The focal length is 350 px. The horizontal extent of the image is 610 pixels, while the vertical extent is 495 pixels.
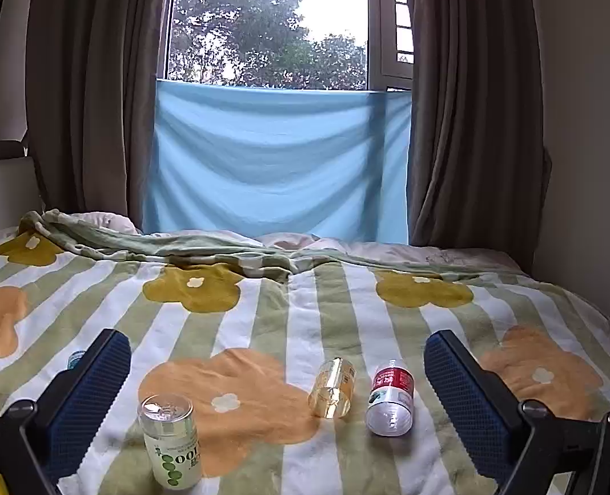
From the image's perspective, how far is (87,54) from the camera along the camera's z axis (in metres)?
1.029

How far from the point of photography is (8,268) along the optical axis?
2.167ft

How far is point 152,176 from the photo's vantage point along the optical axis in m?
1.315

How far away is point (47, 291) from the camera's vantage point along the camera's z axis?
0.652 meters

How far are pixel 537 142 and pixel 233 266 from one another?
118.8 cm

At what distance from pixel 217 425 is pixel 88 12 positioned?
1.506m

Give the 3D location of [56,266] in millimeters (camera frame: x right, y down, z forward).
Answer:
(-664, 57, 772)

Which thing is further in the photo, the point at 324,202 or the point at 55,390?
the point at 324,202

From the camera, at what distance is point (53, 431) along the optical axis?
0.192ft

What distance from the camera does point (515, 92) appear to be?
1054 millimetres

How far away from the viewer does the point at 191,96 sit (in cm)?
124.3

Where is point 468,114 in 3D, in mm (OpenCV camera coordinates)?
(612, -478, 1130)

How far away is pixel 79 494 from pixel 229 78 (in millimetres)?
1381

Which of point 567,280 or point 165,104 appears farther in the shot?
point 165,104

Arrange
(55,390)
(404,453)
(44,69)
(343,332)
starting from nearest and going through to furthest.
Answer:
(55,390) < (404,453) < (343,332) < (44,69)

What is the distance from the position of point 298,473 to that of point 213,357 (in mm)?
284

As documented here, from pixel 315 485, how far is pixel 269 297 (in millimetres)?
495

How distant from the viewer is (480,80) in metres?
1.057

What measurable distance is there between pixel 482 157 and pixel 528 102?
0.299m

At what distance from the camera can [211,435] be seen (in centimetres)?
40.4

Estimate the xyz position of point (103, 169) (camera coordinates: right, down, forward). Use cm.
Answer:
(-75.6, -29.2, 114.5)

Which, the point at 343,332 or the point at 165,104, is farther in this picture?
the point at 165,104

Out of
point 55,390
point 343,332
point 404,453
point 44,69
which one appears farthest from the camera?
point 44,69
